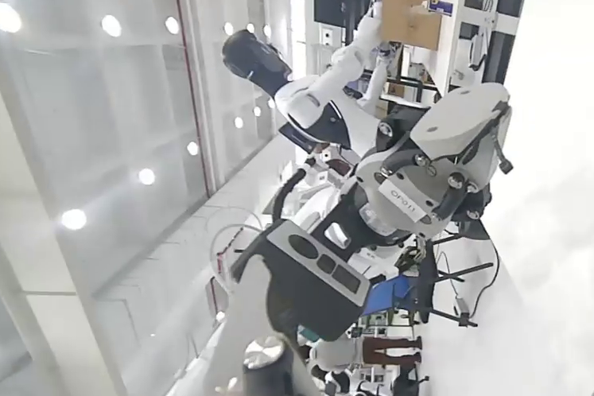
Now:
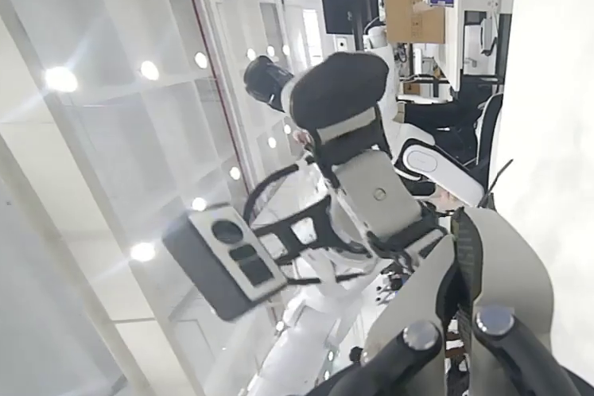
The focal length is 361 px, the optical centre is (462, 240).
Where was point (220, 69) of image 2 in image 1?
[192, 38]
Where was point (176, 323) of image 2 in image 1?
[101, 301]
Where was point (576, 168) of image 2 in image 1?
[570, 181]
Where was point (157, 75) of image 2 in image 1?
[120, 33]
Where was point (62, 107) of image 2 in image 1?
[0, 49]
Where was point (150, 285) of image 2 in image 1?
[76, 256]
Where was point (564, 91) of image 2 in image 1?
[566, 106]
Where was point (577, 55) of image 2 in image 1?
[584, 74]
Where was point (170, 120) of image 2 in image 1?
[127, 81]
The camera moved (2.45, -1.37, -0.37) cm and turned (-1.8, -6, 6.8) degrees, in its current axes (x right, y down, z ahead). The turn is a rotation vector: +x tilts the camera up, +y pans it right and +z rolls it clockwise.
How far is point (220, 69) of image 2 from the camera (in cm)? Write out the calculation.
Same point in image 1: (192, 38)
Lens distortion: too large to triangulate
Depth by eye ≈ 476.1 cm
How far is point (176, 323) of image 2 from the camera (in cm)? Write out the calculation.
Same point in image 1: (101, 301)
Lens distortion: too large to triangulate
Depth by eye ≈ 424.5 cm
